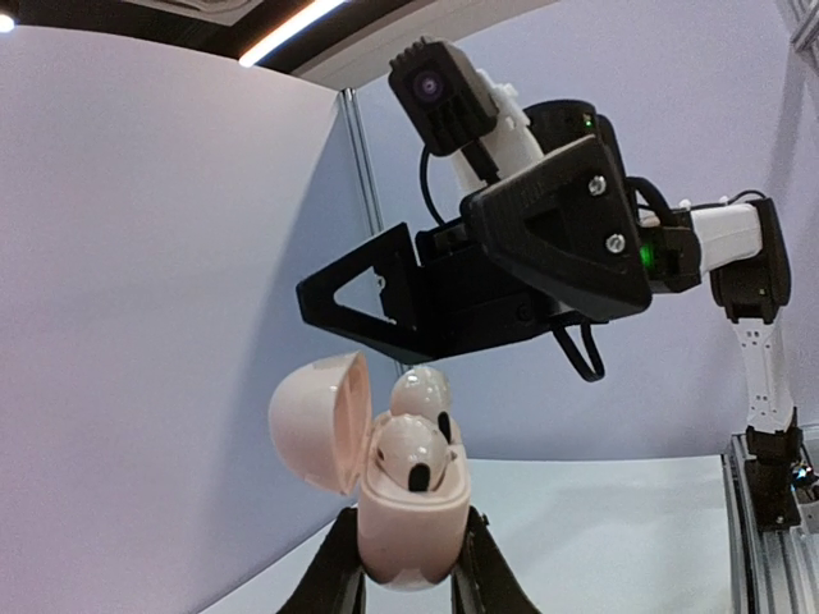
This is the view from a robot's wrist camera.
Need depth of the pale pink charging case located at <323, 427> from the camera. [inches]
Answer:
It's 2.9in away.
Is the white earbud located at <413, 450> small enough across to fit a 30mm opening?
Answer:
yes
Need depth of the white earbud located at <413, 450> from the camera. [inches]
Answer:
The camera is 2.8in from the white earbud located at <413, 450>.
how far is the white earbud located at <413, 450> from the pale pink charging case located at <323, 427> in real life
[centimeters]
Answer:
The distance is about 1.7cm.
